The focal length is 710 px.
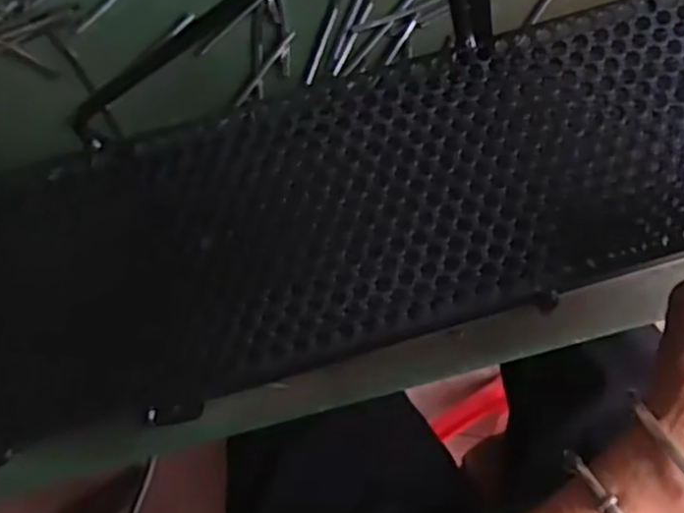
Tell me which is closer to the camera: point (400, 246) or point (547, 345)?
point (400, 246)

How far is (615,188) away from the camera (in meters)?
0.35

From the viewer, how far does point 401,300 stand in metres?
0.37

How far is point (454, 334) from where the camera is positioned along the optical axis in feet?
1.44

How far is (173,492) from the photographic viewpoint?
1.09 meters

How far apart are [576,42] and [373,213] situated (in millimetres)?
142

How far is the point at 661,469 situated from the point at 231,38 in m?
0.38

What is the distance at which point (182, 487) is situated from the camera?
1081mm

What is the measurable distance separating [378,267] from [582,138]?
0.410 feet

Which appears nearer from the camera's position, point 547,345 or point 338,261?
point 338,261

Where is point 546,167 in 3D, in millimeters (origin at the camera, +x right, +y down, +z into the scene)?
(108, -47, 358)

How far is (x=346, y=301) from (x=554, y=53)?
0.559 feet

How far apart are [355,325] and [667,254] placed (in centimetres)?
16.8

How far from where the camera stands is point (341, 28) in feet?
1.60

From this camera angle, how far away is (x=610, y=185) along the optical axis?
354mm

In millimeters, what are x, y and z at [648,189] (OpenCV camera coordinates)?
(163, -35, 352)

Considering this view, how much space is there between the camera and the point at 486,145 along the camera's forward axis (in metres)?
0.37

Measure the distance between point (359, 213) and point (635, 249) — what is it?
14.7cm

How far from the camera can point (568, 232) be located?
35.6 centimetres

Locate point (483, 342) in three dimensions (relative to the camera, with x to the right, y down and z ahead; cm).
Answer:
(8.9, 5.2, 43.6)
